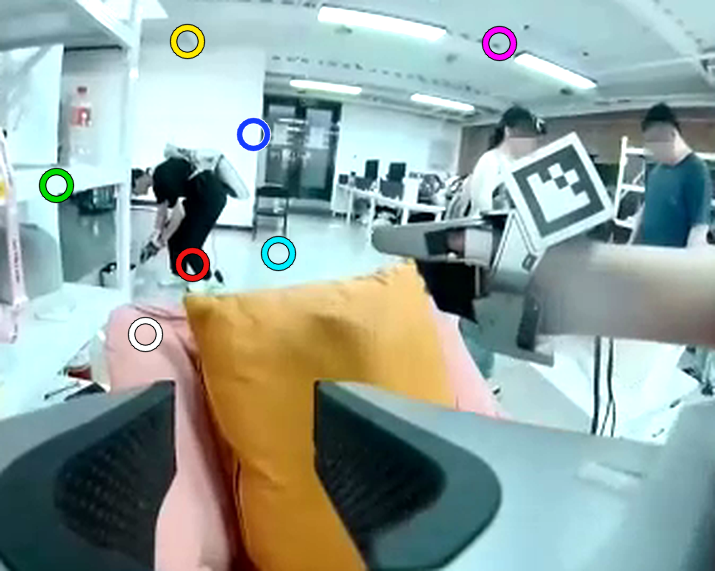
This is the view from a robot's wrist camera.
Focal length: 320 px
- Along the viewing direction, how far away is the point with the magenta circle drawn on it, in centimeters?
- Around 331 cm
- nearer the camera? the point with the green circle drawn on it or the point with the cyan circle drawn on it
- The point with the green circle drawn on it
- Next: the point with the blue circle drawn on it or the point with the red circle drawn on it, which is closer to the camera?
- The point with the red circle drawn on it
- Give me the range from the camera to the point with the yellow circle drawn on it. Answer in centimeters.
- Around 316 cm
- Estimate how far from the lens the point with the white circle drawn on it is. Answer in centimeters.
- Around 35 cm
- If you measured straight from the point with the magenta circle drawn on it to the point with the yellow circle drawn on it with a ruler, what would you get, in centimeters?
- Around 411 cm
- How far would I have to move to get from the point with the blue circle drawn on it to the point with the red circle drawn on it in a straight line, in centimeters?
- Around 268 cm
